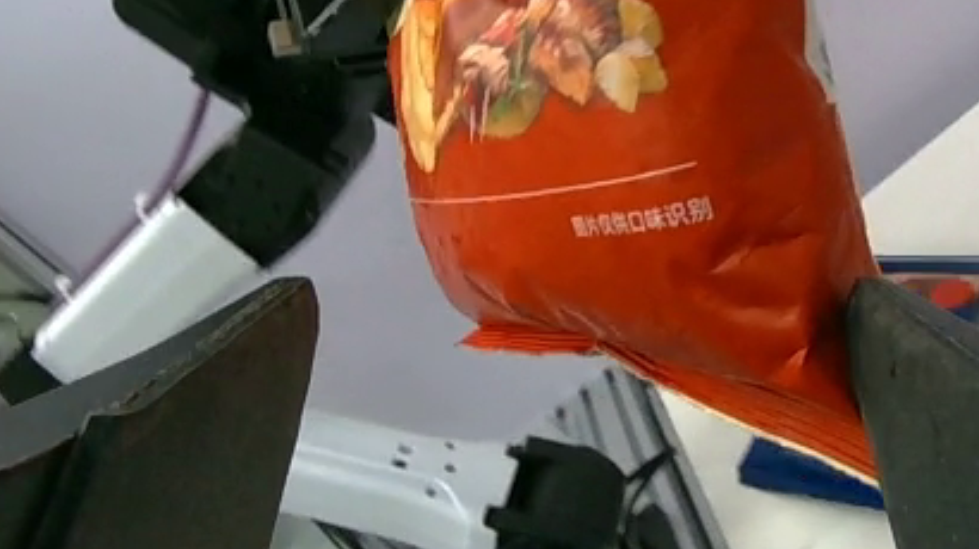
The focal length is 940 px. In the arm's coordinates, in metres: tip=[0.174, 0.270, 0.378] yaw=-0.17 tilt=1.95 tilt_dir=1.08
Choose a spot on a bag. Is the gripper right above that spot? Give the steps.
Bag: at (633, 192)
Where the gripper would land: (576, 301)
Error right in the picture ≈ 0.020 m
Error up in the picture ≈ -0.004 m
Picture right, in the arm's axes = (cos(yaw), sin(yaw)) = (cos(-0.17), sin(-0.17)) = (0.986, -0.169)
Picture up, in the arm's axes = (-sin(yaw), cos(yaw)) = (0.169, 0.986)
Move = error right × picture right + error up × picture up = 0.020 × (0.986, -0.169) + (-0.004) × (0.169, 0.986) = (0.019, -0.007) m
New position = tip + move = (0.174, 0.270) + (0.019, -0.007) = (0.193, 0.263) m
Distance to move = √(0.019² + (-0.007)²) = 0.02025 m
Lined up (within 0.02 m)? 0.02025 ≥ 0.02, so no
